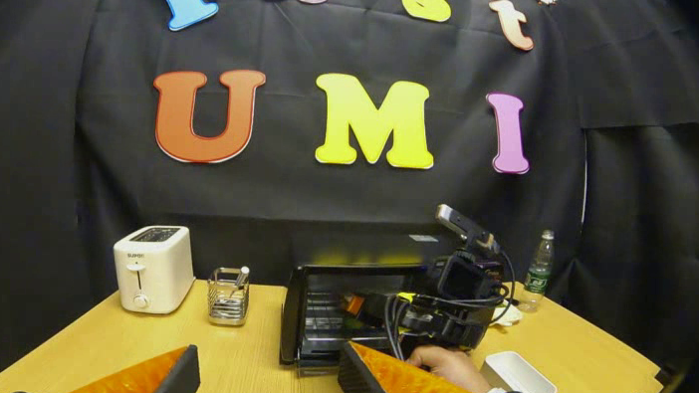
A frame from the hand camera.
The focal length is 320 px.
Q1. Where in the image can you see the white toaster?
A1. (151, 269)

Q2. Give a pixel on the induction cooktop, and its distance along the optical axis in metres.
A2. No induction cooktop in view, so I can't say.

